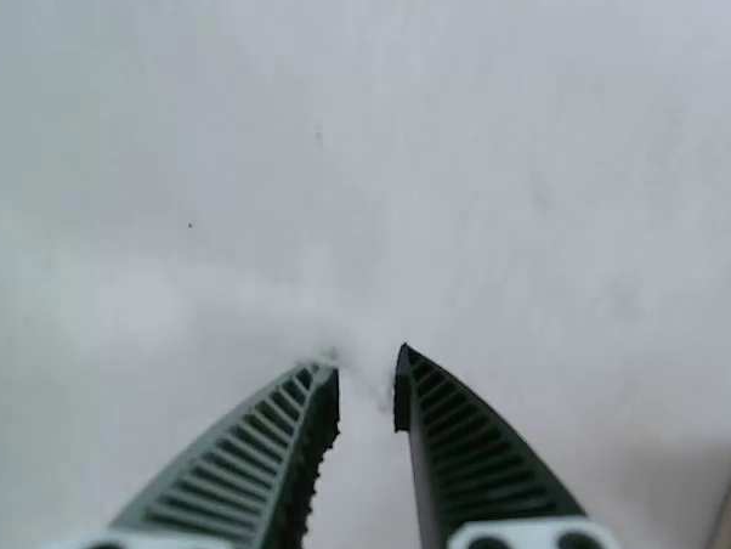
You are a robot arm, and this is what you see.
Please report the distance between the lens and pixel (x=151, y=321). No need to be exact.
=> Close to 16 cm.
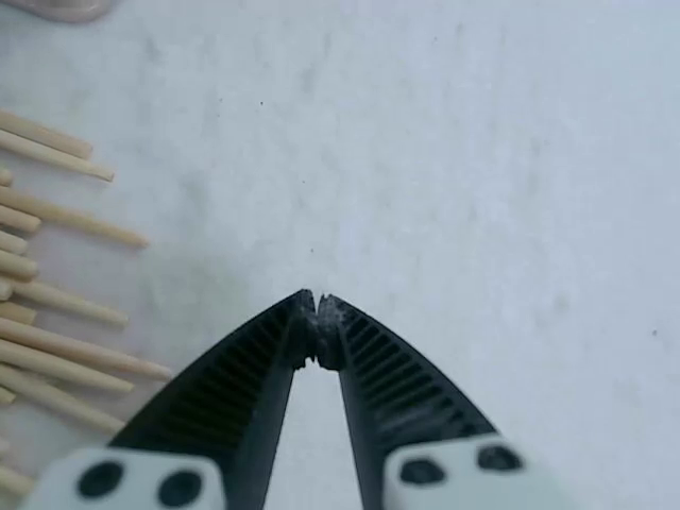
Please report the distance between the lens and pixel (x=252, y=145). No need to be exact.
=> Close to 17 cm.
